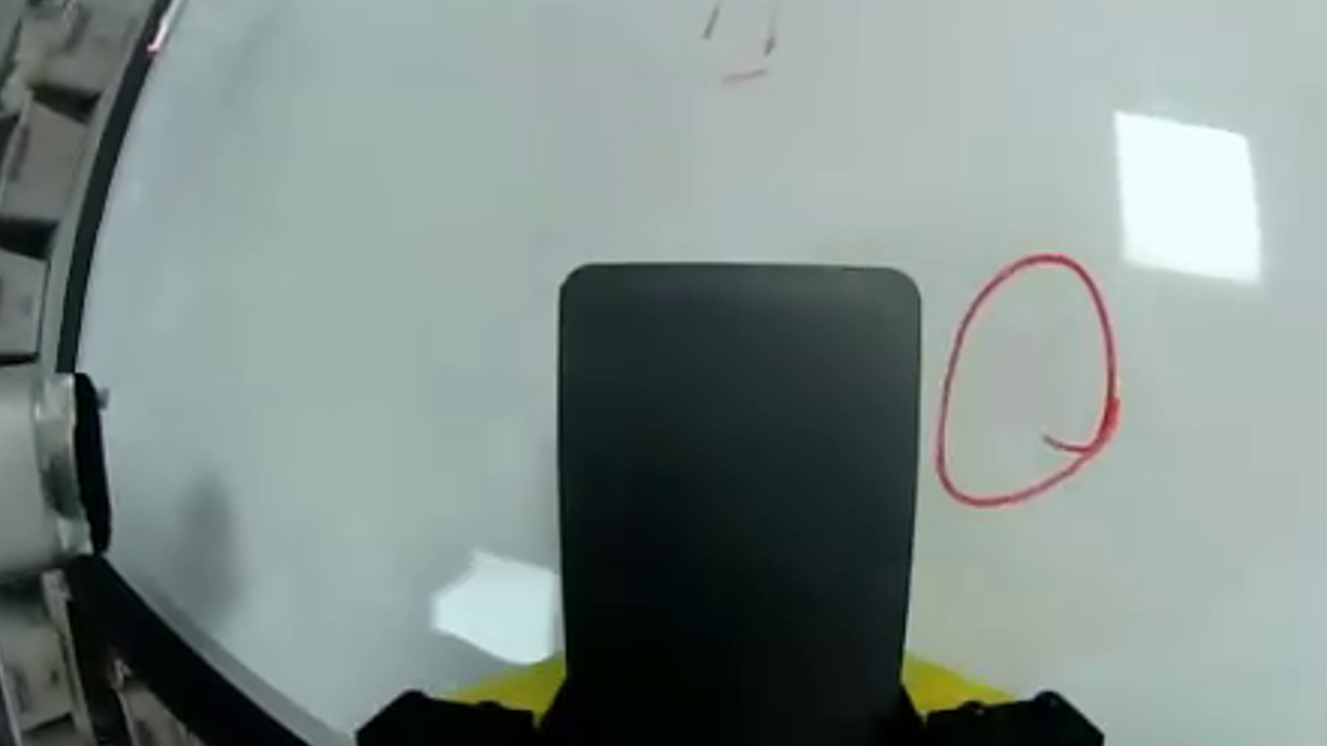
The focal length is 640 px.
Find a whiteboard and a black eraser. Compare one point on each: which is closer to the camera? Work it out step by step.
Whiteboard: at (461, 154), depth ≈ 15.8 cm
Black eraser: at (735, 512), depth ≈ 8.2 cm
Depths: 8.2 < 15.8
Closer to the camera: black eraser
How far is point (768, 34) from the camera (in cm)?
13.5
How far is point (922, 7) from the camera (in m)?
0.125
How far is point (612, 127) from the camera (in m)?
0.146
